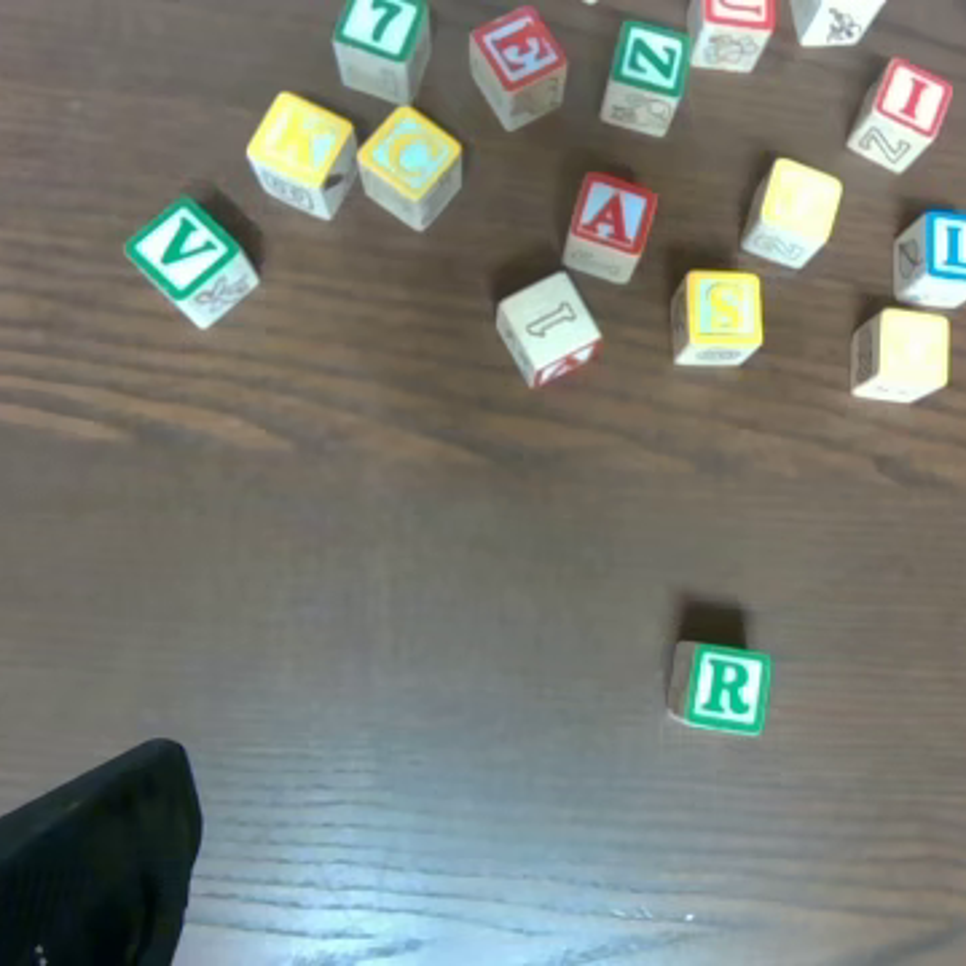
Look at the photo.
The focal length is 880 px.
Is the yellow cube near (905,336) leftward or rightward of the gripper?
right
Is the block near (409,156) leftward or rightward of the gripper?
left
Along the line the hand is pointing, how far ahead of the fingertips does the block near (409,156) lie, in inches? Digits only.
11
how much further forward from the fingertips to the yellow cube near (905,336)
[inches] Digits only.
11
